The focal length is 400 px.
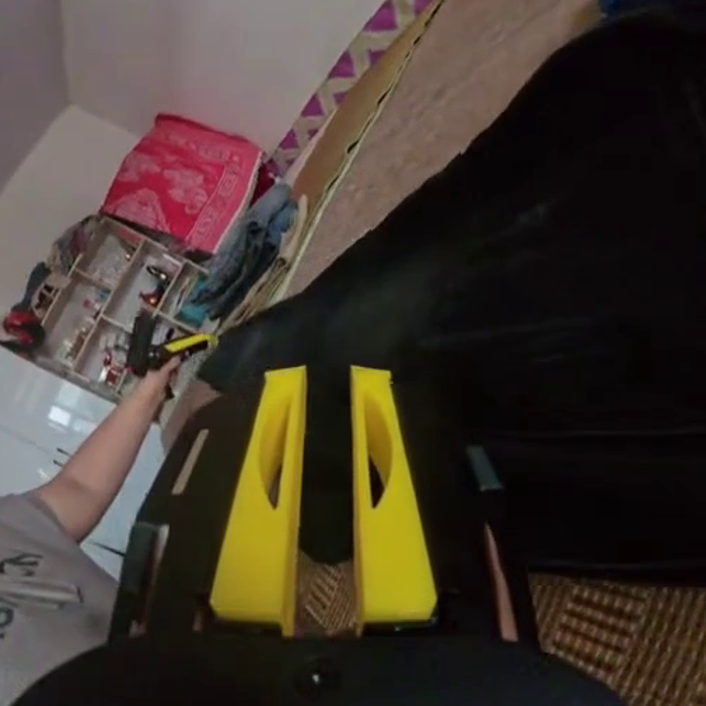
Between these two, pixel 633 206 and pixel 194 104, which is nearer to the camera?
pixel 633 206

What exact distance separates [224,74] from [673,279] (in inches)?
123.51

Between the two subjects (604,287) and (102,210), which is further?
(102,210)

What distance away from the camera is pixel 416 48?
1153 mm

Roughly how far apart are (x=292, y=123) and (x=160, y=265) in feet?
5.279

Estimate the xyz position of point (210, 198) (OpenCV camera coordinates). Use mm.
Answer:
(-1129, -1258, 2962)

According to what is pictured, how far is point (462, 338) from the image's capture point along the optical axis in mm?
283

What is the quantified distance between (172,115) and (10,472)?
3.103 meters

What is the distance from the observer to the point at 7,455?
2.046 m

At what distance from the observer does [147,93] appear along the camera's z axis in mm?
2677

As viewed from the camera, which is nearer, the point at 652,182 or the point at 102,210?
the point at 652,182

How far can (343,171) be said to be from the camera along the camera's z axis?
3.451 feet

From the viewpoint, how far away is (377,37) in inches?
71.74

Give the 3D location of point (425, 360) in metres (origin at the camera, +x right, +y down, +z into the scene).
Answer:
(0.058, 0.006, 0.315)

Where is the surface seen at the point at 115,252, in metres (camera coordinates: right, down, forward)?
(-2.063, -0.903, 3.063)

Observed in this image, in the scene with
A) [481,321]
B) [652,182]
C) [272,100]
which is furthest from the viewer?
[272,100]

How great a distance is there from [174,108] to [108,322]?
75.14 inches

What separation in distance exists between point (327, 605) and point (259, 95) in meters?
3.109

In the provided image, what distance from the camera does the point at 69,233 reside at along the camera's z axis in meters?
2.766

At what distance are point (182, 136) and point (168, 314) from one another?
1.528 meters

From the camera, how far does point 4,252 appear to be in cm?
264.9

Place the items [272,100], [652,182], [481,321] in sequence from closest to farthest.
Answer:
1. [652,182]
2. [481,321]
3. [272,100]

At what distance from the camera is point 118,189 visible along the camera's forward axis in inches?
110.04
